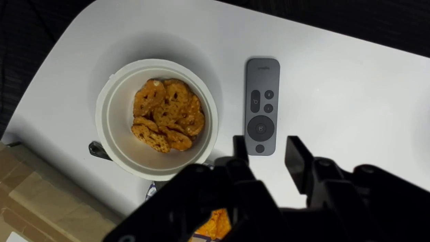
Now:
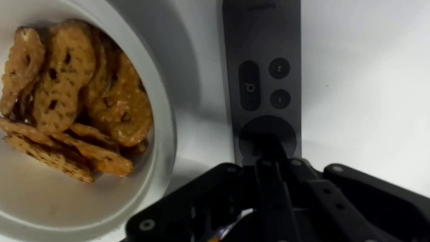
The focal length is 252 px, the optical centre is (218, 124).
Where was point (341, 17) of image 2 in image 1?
[288, 90]
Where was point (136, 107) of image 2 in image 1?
[197, 119]
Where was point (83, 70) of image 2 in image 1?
[182, 101]
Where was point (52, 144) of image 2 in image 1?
[157, 131]
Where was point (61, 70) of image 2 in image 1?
[171, 100]
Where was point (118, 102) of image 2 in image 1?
[189, 115]
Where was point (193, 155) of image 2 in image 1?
[215, 145]
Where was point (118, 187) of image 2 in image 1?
[180, 155]
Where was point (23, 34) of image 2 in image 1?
[154, 83]
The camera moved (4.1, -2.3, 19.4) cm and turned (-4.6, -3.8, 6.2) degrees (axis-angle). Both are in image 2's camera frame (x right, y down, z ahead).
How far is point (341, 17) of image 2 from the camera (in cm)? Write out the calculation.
Same point in image 1: (288, 90)
Lens distortion: small
With the camera's turn undone = (288, 90) rotated by (4.6, 3.8, -6.2) degrees = (302, 60)
Parallax in y = 60 − 17 = 43 px
Pixels from centre = 60 − 124 = -64 px
Depth = (focal length × move down − pixels from centre × move ahead) / parallax = (252 × (-2.3) − (-64) × 19.4) / 43 = (-579.6 − (-1241.6)) / 43 = 662 / 43 = 15.4 cm
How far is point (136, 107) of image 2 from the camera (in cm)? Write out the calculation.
Same point in image 1: (197, 119)
Lens distortion: small
With the camera's turn undone = (197, 119) rotated by (4.6, 3.8, -6.2) degrees = (212, 100)
Parallax in x = 212 − 136 = 76 px
Pixels from centre = 212 − 218 = -6 px
Depth = (focal length × move right − pixels from centre × move ahead) / parallax = (252 × 4.1 − (-6) × 19.4) / 76 = (1033.2 − (-116.4)) / 76 = 1149.6 / 76 = 15.1 cm
